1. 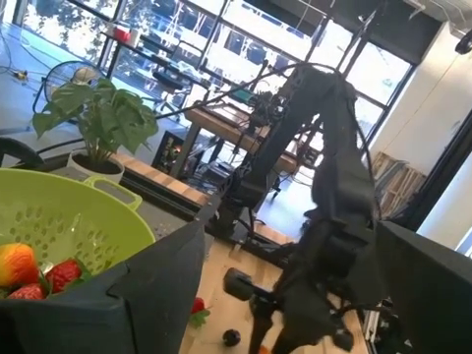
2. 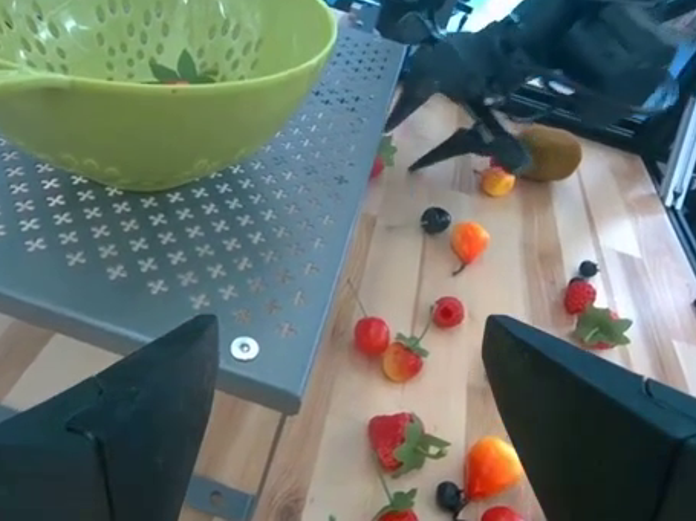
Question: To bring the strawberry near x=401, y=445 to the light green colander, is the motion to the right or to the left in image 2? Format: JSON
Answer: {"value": "left"}

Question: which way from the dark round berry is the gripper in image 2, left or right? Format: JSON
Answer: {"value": "left"}

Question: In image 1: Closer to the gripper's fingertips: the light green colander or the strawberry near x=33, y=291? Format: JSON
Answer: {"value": "strawberry"}

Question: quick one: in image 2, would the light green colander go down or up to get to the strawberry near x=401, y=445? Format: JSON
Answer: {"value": "down"}

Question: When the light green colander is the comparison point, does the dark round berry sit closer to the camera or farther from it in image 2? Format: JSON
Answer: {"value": "farther"}

